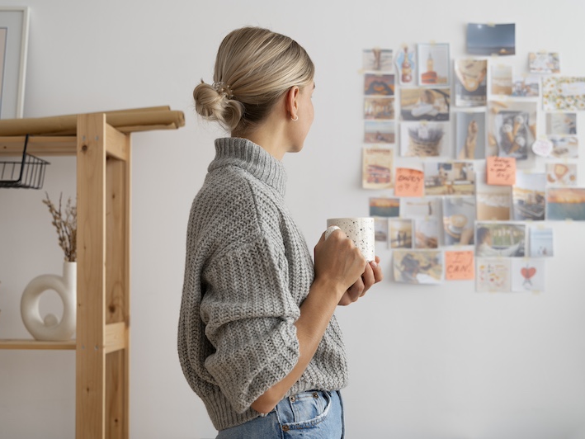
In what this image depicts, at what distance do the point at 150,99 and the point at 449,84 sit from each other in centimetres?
95

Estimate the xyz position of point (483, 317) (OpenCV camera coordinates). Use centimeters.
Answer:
(60, 31, 213)

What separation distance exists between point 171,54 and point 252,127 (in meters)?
1.17

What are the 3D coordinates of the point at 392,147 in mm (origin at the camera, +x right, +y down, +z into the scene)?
(317, -229, 2150)

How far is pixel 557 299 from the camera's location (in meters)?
2.13

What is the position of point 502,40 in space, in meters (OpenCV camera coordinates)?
(0.67, -0.57, 2.17)

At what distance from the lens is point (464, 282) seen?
2.13m

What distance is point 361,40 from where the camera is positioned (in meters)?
2.16

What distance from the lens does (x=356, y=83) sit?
84.8 inches

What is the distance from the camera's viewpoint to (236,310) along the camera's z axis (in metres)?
0.91

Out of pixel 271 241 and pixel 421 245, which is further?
pixel 421 245

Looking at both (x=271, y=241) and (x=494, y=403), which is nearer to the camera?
(x=271, y=241)

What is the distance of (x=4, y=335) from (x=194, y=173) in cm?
77

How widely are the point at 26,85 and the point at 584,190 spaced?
1.80 m

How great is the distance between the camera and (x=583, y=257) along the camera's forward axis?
2140 millimetres

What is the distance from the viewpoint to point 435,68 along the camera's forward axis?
2.16 m

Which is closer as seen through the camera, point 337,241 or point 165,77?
point 337,241

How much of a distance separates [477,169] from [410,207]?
25 centimetres

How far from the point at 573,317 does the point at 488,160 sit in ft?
1.84

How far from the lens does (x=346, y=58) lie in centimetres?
216

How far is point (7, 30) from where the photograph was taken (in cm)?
216
